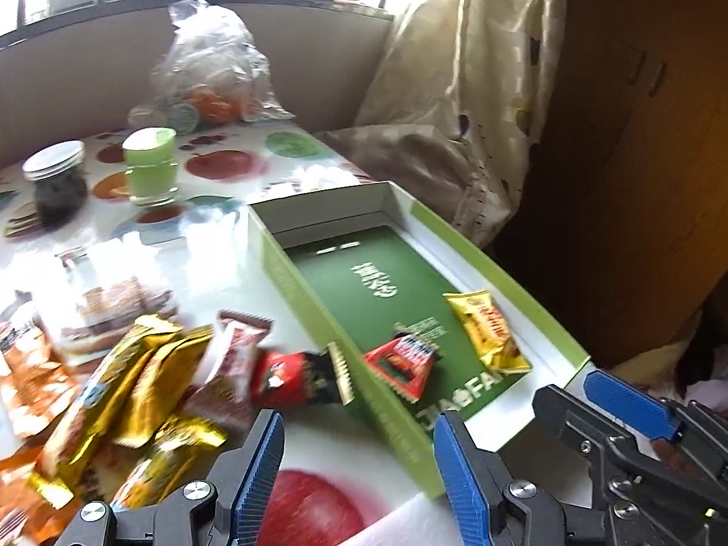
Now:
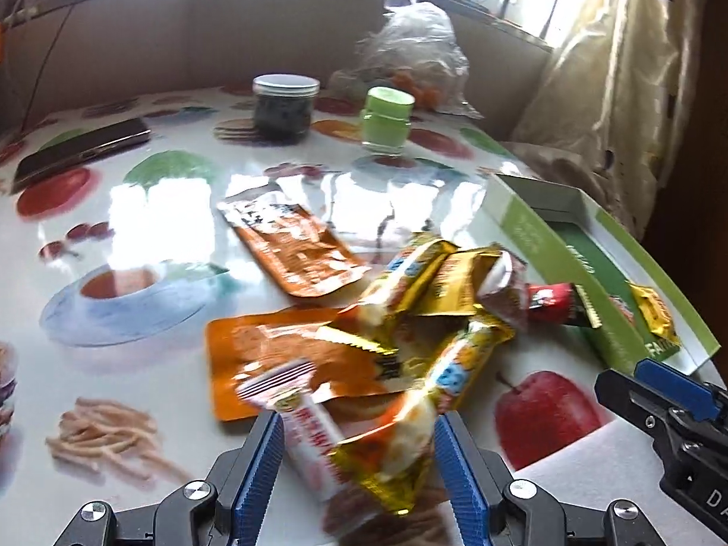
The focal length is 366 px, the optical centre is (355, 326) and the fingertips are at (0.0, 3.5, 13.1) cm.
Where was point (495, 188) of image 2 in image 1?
[250, 223]
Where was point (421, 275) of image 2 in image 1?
[115, 391]
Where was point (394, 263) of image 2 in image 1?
[85, 387]
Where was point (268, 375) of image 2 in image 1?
[5, 521]
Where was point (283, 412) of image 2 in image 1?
out of view
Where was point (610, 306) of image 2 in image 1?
[375, 364]
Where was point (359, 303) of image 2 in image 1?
[45, 449]
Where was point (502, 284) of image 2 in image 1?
[211, 375]
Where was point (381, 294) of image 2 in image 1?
[59, 437]
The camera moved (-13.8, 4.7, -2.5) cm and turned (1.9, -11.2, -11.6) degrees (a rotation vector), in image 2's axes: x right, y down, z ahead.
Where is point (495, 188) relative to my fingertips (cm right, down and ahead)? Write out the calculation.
Match in image 1: (250, 223)
Lens distortion: too large to triangulate
Depth by eye ≈ 29.9 cm
Right of the camera ≈ 12.8 cm
Down from the camera ≈ -12.5 cm
Offset = (right, down, depth) - fingertips = (12.8, -12.5, 29.9) - (0.0, 3.5, 13.1) = (12.8, -16.0, 16.8) cm
If I closed now, would that point be between the fingertips? no
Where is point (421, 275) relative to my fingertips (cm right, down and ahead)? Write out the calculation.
Match in image 1: (115, 391)
Lens distortion: too large to triangulate
Depth by eye ≈ 20.7 cm
Right of the camera = (x - centre x) × depth / focal length = (421 - 355) × 20.7 / 366 = 3.7 cm
Down from the camera = (y - centre y) × depth / focal length = (275 - 326) × 20.7 / 366 = -2.9 cm
Offset = (right, down, depth) - fingertips = (3.7, -2.9, 20.7) - (0.0, 3.5, 13.1) = (3.7, -6.4, 7.6) cm
If I closed now, would that point be between the fingertips? no
